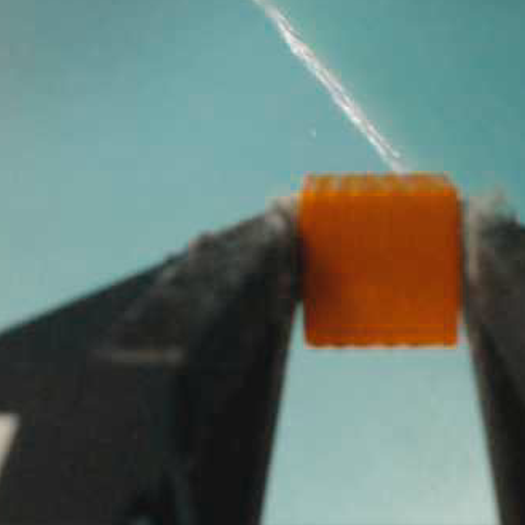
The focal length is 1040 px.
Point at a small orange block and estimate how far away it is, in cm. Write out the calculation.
Location: (377, 260)
Endpoints: (379, 175), (382, 346)
Span in the image = √((382 - 379)² + (346 - 175)²) = 171 px
True span ≈ 2.5 cm
Distance = focal length · true span / span in the image = 1040 · 2.5 / 171 = 15.2 cm
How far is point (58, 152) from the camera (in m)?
0.355
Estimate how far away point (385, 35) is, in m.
0.365
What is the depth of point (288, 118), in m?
0.360
